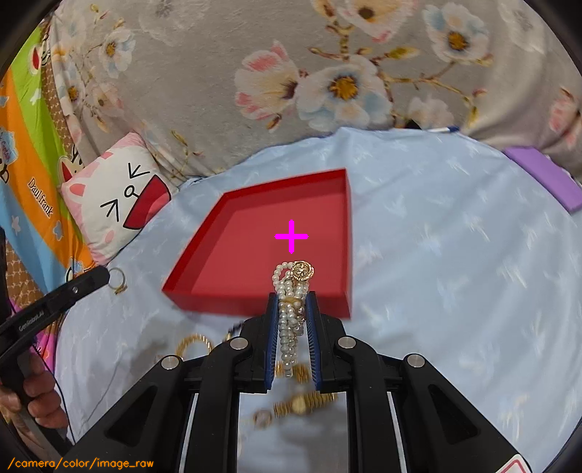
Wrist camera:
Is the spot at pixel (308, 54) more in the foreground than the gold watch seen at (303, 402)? No.
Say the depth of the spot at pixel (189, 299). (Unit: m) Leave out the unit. 0.254
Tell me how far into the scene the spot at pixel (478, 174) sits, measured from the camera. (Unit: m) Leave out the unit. 0.306
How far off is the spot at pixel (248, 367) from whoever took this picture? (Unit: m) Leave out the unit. 0.068
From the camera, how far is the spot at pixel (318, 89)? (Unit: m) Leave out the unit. 0.425
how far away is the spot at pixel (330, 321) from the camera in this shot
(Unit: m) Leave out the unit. 0.095
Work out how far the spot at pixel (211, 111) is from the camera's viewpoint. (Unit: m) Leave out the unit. 0.491
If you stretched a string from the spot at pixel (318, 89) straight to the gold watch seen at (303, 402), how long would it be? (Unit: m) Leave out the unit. 0.562
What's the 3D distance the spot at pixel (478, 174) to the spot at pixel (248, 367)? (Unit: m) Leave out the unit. 0.473
